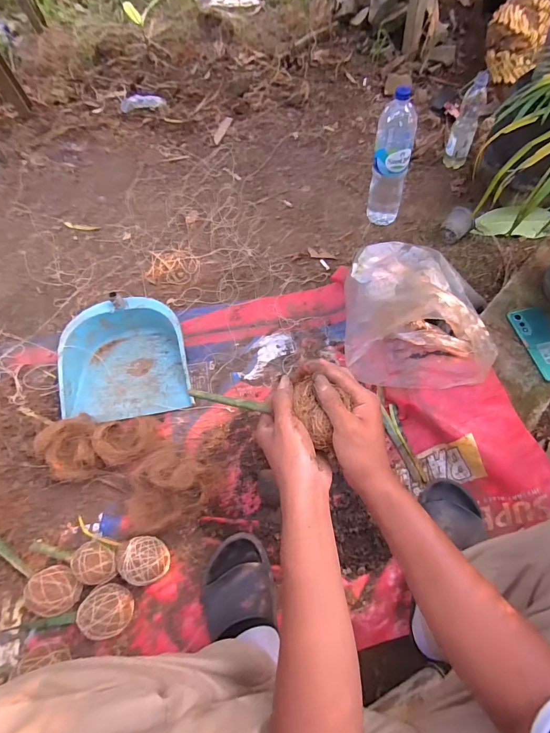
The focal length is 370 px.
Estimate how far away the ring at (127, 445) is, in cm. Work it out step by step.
Opposite edges: (93, 448), (162, 434)
True span ≈ 12.9 cm
Span in pixels = √((162 − 93)² + (448 − 434)²) = 70 px
Distance = focal length × true span ÷ span in pixels = 370 × 12.9 ÷ 70 = 68.2 cm
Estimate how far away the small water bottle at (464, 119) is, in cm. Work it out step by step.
Opposite edges: (485, 70), (449, 168)
True span ≈ 29.9 cm
Span in pixels = √((485 − 449)² + (168 − 70)²) = 104 px
Distance = focal length × true span ÷ span in pixels = 370 × 29.9 ÷ 104 = 106.4 cm
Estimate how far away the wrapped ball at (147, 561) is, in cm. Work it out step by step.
Opposite edges: (117, 561), (170, 561)
True span ≈ 8.7 cm
Span in pixels = 170 − 117 = 53 px
Distance = focal length × true span ÷ span in pixels = 370 × 8.7 ÷ 53 = 60.7 cm
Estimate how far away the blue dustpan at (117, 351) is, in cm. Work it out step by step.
Opposite edges: (56, 361), (187, 361)
True span ≈ 27.2 cm
Span in pixels = 187 − 56 = 131 px
Distance = focal length × true span ÷ span in pixels = 370 × 27.2 ÷ 131 = 76.8 cm
